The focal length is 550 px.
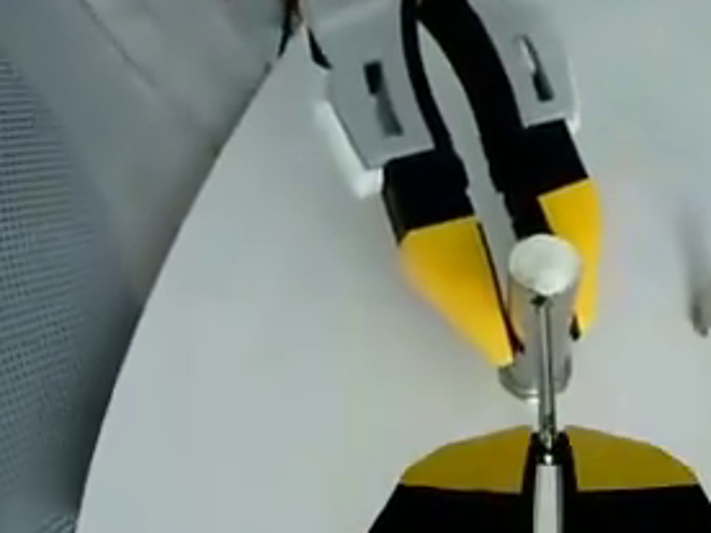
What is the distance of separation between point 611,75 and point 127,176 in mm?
278

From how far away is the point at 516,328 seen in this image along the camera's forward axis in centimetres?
15.0

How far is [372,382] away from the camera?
0.637 feet

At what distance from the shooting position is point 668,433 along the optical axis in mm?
155

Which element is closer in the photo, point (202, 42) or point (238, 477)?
point (238, 477)

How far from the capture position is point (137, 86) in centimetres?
27.6

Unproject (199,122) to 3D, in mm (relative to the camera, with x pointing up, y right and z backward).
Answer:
(80, -95, -307)

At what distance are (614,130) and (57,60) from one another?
0.291 meters

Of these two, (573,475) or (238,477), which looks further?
(238,477)

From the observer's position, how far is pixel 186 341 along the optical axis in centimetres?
22.2

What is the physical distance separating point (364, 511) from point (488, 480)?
90mm

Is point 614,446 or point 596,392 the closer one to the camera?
point 614,446

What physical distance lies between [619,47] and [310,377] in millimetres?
270

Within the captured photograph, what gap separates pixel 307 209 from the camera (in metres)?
0.254

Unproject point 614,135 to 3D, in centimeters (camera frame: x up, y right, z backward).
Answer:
(6.5, 12.8, -24.6)

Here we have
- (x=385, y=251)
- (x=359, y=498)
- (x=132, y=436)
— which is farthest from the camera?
(x=385, y=251)

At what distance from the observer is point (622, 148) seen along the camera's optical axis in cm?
24.0

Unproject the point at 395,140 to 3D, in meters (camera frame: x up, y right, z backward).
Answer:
(0.036, 0.011, -0.153)

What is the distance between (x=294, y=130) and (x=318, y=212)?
67 mm

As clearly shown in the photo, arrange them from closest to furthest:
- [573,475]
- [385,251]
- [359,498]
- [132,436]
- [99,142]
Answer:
1. [573,475]
2. [359,498]
3. [132,436]
4. [385,251]
5. [99,142]

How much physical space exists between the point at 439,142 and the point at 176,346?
0.456ft

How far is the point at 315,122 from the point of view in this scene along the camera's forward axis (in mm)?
295

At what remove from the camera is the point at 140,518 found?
177 millimetres
